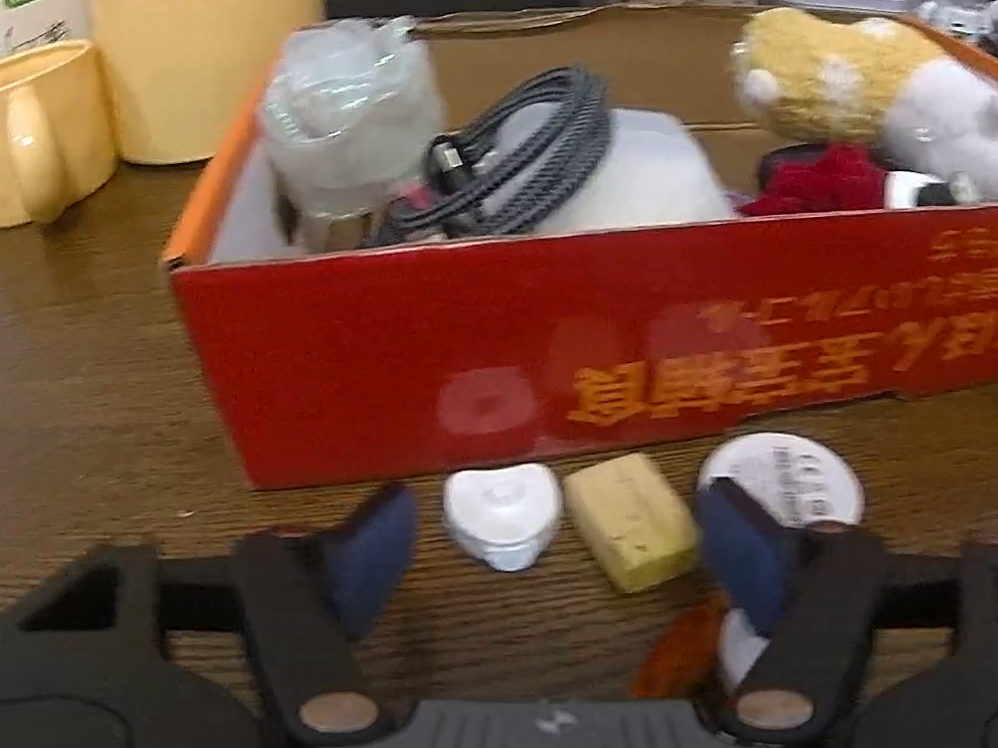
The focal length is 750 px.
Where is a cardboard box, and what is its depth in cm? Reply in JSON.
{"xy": [367, 363], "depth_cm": 16.2}
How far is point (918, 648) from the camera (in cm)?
14.0
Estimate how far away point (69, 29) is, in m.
0.40
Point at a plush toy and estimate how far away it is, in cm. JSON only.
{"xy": [871, 81], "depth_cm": 27.3}
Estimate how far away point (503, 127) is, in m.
0.22
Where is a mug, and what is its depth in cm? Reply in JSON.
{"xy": [30, 121], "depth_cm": 26.9}
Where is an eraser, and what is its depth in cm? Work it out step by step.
Location: (639, 529)
Opposite edges: (586, 542), (681, 499)
Span in the image = √((681 - 586)² + (542 - 499)²) = 104 px
Physical span ≈ 2.4 cm
Distance from the camera = focal length × physical span / span in the image = 750 × 2.4 / 104 = 17.3 cm
